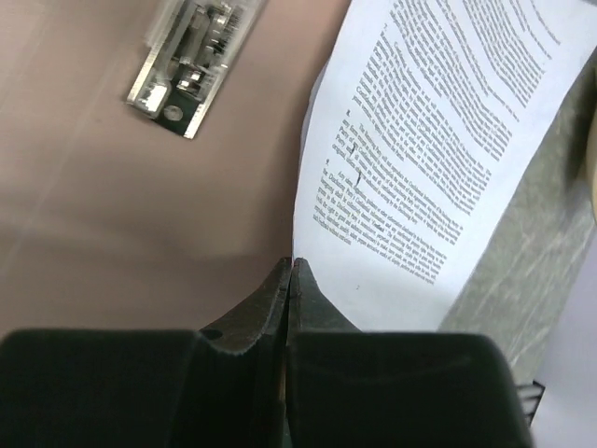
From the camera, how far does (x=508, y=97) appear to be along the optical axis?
0.283 metres

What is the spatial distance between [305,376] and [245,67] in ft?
0.495

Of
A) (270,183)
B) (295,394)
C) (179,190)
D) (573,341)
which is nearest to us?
(295,394)

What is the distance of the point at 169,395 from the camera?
31mm

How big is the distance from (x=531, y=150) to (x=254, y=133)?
0.910 feet

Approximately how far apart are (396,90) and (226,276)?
14.0cm

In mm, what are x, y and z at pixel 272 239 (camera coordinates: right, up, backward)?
(-17, -9, -190)

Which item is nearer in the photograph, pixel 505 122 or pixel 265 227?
pixel 265 227

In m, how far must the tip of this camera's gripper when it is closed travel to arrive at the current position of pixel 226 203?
0.046

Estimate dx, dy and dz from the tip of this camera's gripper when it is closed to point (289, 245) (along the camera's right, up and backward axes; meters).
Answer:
(-0.003, 0.006, -0.048)

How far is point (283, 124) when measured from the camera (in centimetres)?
17.5

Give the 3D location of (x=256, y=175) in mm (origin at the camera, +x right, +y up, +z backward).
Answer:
(-23, 22, -174)

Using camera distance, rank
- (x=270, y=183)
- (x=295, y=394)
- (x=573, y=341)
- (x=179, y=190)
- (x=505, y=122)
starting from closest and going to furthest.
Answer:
(x=295, y=394) → (x=179, y=190) → (x=270, y=183) → (x=505, y=122) → (x=573, y=341)

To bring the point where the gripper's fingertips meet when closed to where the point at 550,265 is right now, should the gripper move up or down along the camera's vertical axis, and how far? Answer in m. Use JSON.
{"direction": "down", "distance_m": 0.034}

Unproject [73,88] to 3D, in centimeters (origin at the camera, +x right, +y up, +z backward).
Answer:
(-7.9, 4.6, -12.4)

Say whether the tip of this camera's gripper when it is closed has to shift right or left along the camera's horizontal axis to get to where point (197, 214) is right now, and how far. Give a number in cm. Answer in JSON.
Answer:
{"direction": "left", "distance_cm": 4.3}

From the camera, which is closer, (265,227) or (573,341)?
(265,227)

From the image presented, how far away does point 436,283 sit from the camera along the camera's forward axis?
286 mm

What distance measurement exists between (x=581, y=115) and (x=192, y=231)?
417mm

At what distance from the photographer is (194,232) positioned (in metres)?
0.164

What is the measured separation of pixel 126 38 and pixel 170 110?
2.8 cm

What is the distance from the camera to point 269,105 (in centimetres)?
16.8

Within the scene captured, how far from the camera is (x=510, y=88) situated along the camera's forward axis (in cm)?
28.1

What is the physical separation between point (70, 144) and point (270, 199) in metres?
0.086

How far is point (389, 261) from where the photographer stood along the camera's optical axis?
24.4 centimetres

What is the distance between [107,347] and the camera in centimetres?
3.3

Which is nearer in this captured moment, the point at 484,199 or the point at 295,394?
the point at 295,394
